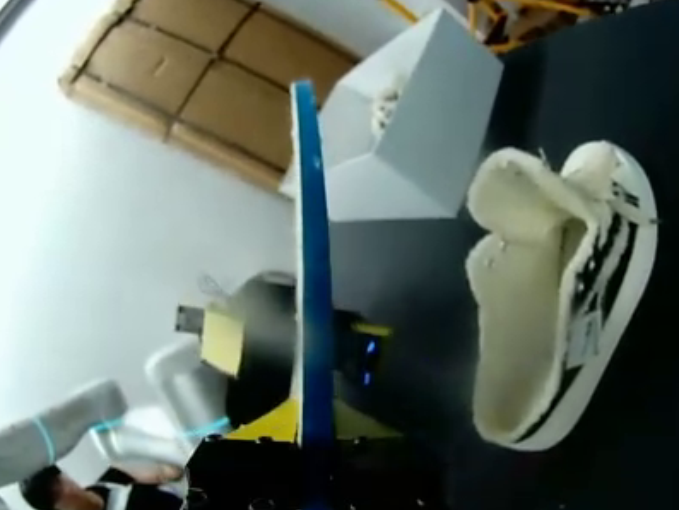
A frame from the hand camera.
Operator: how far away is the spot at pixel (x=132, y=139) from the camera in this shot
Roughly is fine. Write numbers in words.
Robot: one hundred thirty-one centimetres
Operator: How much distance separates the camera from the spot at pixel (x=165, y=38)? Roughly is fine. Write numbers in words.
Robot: one hundred twenty-four centimetres
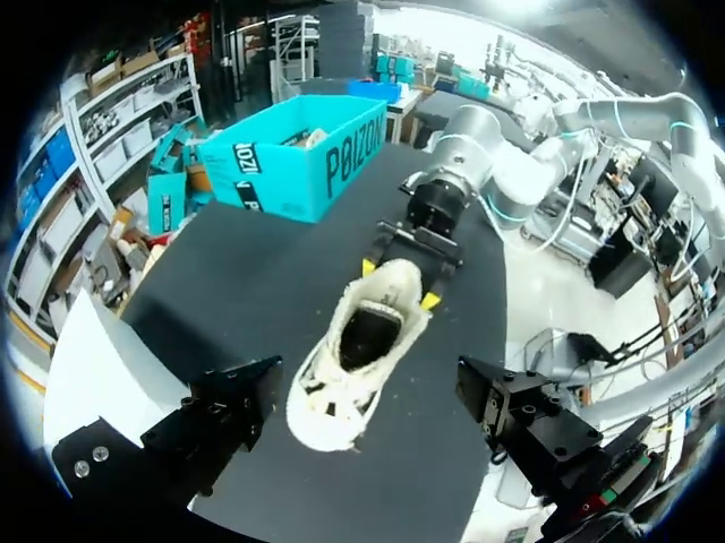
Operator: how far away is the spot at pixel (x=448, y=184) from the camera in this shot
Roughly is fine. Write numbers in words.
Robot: thirty-one centimetres
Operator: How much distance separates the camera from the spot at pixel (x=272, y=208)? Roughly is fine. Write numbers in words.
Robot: forty-three centimetres
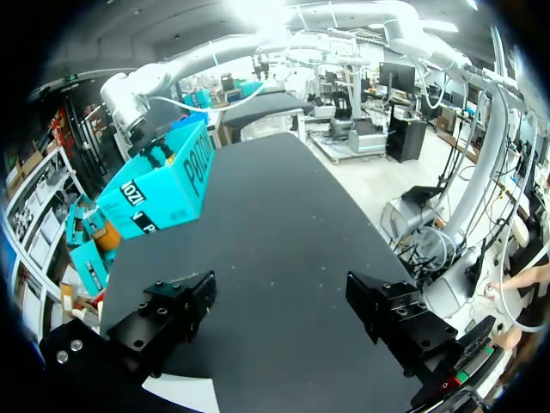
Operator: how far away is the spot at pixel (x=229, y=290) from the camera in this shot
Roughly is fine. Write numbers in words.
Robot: twenty-eight centimetres
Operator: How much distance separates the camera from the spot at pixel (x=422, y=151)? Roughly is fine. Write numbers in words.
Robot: one hundred ninety-seven centimetres
